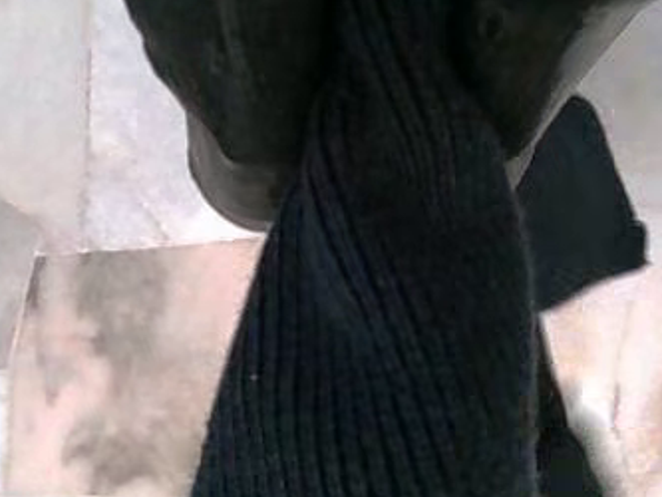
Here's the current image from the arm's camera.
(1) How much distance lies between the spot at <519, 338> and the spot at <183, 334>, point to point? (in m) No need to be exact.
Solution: approx 0.81m
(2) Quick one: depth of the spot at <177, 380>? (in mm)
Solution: 870mm from the camera.
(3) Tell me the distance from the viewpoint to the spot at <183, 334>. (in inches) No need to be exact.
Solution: Roughly 34in from the viewpoint.
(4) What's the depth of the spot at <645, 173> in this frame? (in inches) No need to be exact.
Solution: About 28in.
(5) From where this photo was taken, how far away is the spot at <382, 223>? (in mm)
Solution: 64mm, roughly.
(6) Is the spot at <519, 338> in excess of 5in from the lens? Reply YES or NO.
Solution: NO.
